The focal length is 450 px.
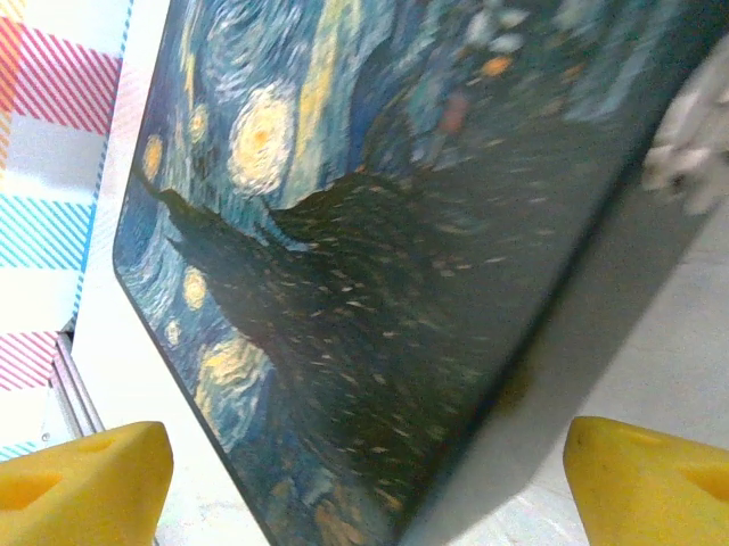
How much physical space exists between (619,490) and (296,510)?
0.069m

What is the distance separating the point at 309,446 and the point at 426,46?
89 mm

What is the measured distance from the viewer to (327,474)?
0.324 feet

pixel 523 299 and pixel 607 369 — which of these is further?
pixel 607 369

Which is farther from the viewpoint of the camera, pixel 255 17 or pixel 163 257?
pixel 163 257

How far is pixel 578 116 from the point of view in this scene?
66 mm

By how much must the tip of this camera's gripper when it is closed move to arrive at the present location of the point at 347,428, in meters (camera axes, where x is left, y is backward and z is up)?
(0.004, -0.002, 0.002)

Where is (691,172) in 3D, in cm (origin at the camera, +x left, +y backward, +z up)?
(-5.3, -7.0, 1.6)

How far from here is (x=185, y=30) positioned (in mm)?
157

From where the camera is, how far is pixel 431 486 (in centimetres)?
8.2

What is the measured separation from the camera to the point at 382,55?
0.302 ft

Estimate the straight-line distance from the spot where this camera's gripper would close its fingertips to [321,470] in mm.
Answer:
15

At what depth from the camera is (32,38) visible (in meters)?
0.446

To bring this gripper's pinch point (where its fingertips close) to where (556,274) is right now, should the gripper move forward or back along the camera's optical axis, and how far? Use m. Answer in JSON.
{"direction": "back", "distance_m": 0.025}

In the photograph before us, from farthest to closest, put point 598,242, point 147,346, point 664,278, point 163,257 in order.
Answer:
1. point 147,346
2. point 163,257
3. point 664,278
4. point 598,242

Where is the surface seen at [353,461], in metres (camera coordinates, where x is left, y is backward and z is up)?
(0.001, -0.094, -0.039)

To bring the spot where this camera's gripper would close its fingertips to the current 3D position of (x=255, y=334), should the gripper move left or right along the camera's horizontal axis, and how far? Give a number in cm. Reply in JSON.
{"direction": "left", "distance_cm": 2.9}

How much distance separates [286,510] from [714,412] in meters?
0.115

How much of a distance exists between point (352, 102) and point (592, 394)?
11.4cm

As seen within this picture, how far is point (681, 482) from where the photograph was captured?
6.5 cm

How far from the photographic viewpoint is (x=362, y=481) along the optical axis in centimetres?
9.2

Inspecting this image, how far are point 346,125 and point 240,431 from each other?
0.085m

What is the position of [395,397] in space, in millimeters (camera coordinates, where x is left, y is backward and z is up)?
(-7, -87, -24)

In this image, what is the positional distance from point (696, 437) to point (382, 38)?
0.433ft

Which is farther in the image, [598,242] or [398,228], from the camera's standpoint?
[398,228]

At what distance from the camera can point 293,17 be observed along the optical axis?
0.114 m

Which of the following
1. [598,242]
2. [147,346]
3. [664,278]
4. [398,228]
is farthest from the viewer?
[147,346]
